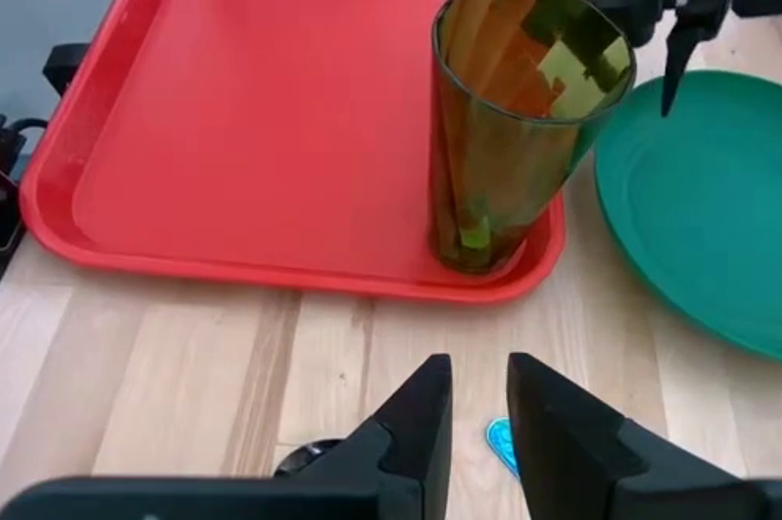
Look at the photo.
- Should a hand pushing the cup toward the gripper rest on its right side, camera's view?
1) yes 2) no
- 1
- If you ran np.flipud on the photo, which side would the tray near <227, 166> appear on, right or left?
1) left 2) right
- 1
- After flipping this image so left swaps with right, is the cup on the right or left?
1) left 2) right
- 1
